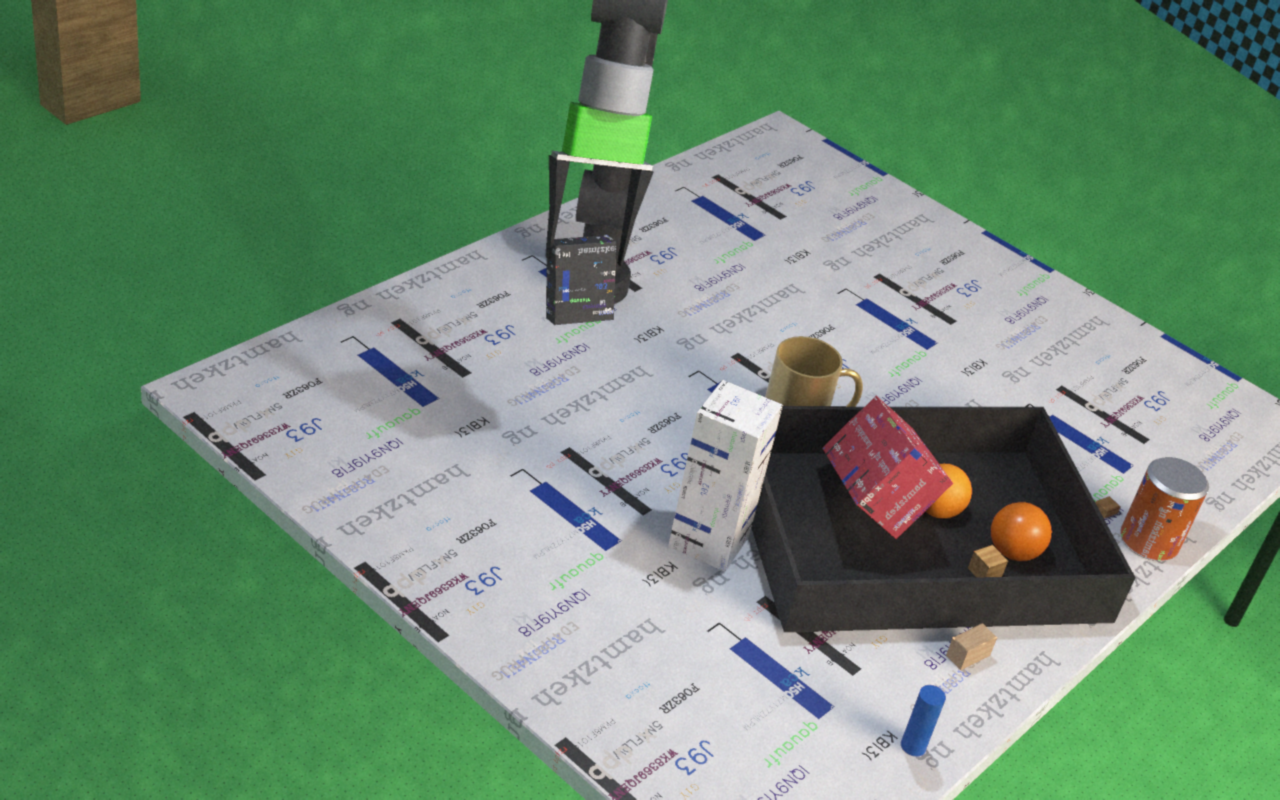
Query: How far from the camera would you say the block at <1108, 506> is?
Result: 2.10 m
Query: Measure how far the block at <1108, 506> and the can at <1164, 508> are from each other.
Result: 0.11 m
Query: Camera-to-can at <1164, 508> range?
Result: 2.00 m
Query: Give the 3D distance separating the surface at <699, 715> and the box at <581, 280>.
Result: 0.50 m
Query: how far the surface at <958, 600> from the surface at <480, 471>
Result: 0.57 m
